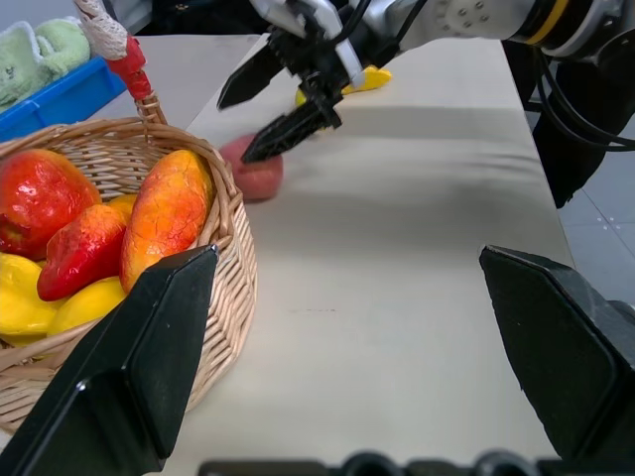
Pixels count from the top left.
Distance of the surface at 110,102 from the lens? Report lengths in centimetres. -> around 54.7 cm
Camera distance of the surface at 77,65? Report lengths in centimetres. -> around 49.8 cm
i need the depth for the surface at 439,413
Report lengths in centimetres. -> around 22.0 cm
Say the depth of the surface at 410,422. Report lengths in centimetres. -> around 21.7 cm
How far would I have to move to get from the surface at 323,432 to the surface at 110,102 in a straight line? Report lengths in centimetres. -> around 53.6 cm
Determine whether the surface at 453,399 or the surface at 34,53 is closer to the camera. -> the surface at 453,399
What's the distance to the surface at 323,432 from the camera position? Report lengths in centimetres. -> around 21.8 cm
